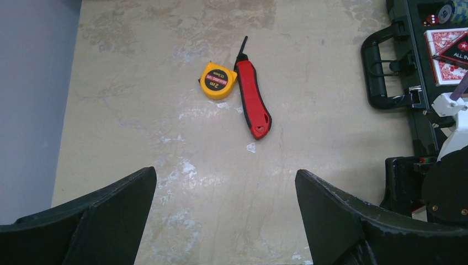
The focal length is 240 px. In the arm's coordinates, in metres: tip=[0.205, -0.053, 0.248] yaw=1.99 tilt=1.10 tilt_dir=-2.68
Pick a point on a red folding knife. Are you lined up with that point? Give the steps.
Red folding knife: at (253, 100)
Going straight down, the gripper lands at: (243, 187)
Error right in the picture ≈ 0.017 m
Error up in the picture ≈ 0.140 m
Picture right, in the arm's axes = (cos(yaw), sin(yaw)) = (cos(1.99), sin(1.99)) = (-0.407, 0.913)
Picture up, in the arm's axes = (-sin(yaw), cos(yaw)) = (-0.913, -0.407)
Move = error right · picture right + error up · picture up = 0.017 · (-0.407, 0.913) + 0.140 · (-0.913, -0.407) = (-0.135, -0.041) m
New position = tip + move = (0.205, -0.053) + (-0.135, -0.041) = (0.070, -0.094) m
Length of the move = √((-0.135)² + (-0.041)²) = 0.141 m
Lined up (within 0.02 m)? 0.141 ≥ 0.02, so no
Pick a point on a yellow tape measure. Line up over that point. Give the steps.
Yellow tape measure: at (217, 81)
Going straight down, the gripper lands at: (243, 187)
Error right in the picture ≈ -0.041 m
Error up in the picture ≈ 0.175 m
Picture right, in the arm's axes = (cos(yaw), sin(yaw)) = (cos(1.99), sin(1.99)) = (-0.407, 0.913)
Picture up, in the arm's axes = (-sin(yaw), cos(yaw)) = (-0.913, -0.407)
Move = error right · picture right + error up · picture up = -0.041 · (-0.407, 0.913) + 0.175 · (-0.913, -0.407) = (-0.143, -0.109) m
New position = tip + move = (0.205, -0.053) + (-0.143, -0.109) = (0.062, -0.162) m
Length of the move = √((-0.143)² + (-0.109)²) = 0.180 m
Lined up before moving (within 0.02 m)? 0.180 ≥ 0.02, so no
